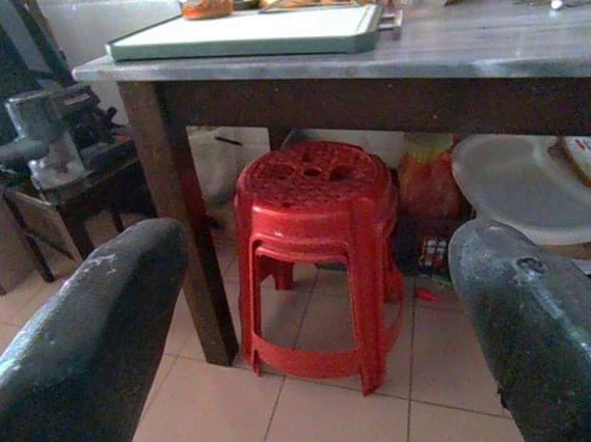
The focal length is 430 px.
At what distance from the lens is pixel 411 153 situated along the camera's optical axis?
1034 mm

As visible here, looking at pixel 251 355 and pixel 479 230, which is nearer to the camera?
pixel 479 230

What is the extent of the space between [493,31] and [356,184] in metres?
0.301

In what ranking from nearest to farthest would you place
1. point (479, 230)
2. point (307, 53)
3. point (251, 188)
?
point (479, 230)
point (307, 53)
point (251, 188)

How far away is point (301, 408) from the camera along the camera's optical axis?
2.862 feet

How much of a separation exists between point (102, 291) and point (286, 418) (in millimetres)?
883

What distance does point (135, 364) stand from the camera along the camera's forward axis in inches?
2.79

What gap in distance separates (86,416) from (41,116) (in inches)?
37.60

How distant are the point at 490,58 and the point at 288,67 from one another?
224 mm

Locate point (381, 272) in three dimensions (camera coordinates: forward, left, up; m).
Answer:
(0.749, -0.153, -0.091)

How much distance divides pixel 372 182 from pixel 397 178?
382mm

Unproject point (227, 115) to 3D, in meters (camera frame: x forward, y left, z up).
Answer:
(0.584, 0.093, 0.146)

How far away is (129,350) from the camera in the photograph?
2.69 inches

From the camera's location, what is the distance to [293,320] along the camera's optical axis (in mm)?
1053

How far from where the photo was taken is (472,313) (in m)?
0.088

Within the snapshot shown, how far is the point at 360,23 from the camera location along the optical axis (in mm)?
557

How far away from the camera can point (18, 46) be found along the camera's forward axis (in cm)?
96.0

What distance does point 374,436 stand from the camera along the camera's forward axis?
817 millimetres

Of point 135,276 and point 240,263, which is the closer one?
point 135,276

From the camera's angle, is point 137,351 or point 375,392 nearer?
point 137,351

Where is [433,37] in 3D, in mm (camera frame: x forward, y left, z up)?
(555, -183, 243)

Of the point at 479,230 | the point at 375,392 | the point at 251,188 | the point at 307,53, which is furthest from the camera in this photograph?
the point at 375,392

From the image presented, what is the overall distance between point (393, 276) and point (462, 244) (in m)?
0.895
